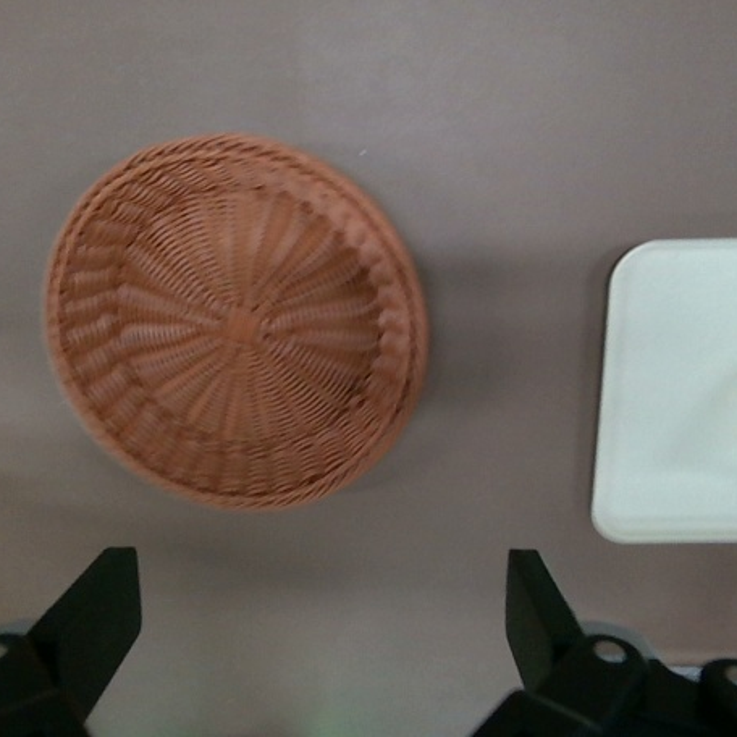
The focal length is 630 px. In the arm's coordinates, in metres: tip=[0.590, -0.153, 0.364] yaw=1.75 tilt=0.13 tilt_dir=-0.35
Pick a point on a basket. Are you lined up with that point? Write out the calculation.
Basket: at (238, 320)
Where the gripper would land: (383, 309)
Gap right in the picture: about -0.119 m
Gap up in the picture: about -0.014 m
Picture right, in the arm's axes = (cos(yaw), sin(yaw)) = (cos(1.75), sin(1.75)) = (-0.178, 0.984)
Picture up, in the arm's axes = (-sin(yaw), cos(yaw)) = (-0.984, -0.178)
Move = gap right * picture right + gap up * picture up = -0.119 * (-0.178, 0.984) + (-0.014) * (-0.984, -0.178) = (0.035, -0.115) m
Target = tip + move = (0.590, -0.153) + (0.035, -0.115) = (0.625, -0.268) m
Length of the move = sqrt(0.035^2 + (-0.115)^2) = 0.120 m
Lined up (within 0.02 m)? 0.120 >= 0.02, so no
